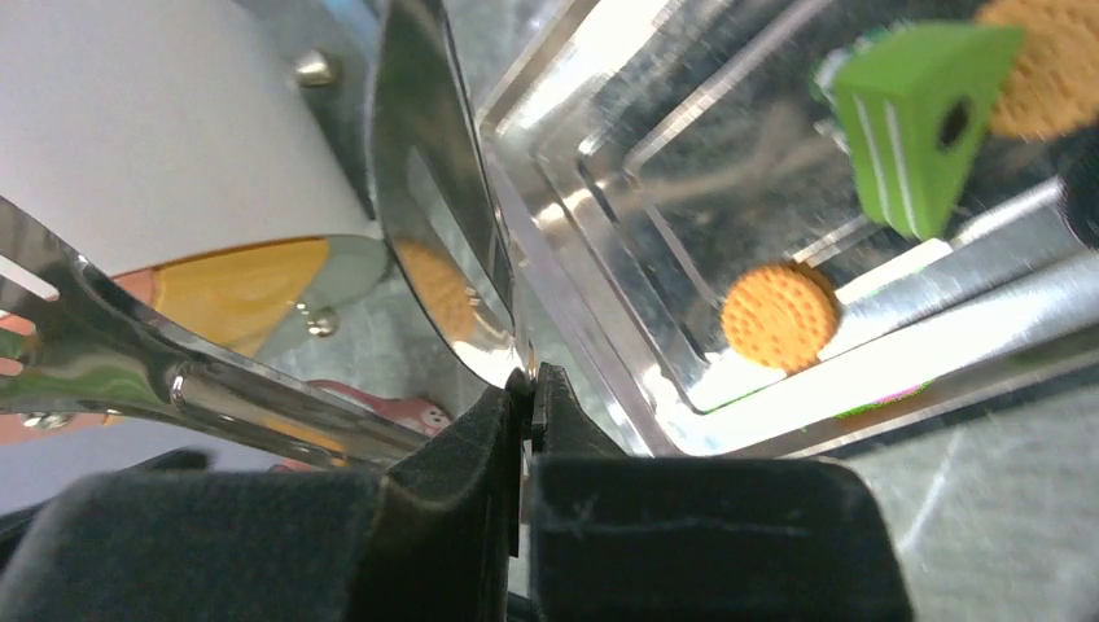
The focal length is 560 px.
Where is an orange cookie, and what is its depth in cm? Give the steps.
Position in the image: (780, 310)
Opposite edges: (730, 293), (828, 341)
Apparent size = sqrt((828 - 730)**2 + (341 - 293)**2) = 109 px
Real size ~ 4.6 cm
Distance = focal length * real size / apparent size = 560 * 4.6 / 109 = 23.6 cm
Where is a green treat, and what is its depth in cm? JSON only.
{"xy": [914, 87], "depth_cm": 16.2}
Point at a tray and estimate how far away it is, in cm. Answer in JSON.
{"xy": [669, 169], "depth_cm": 27.3}
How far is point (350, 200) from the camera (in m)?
0.34
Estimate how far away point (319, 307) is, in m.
0.38
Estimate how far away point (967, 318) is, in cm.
21.7
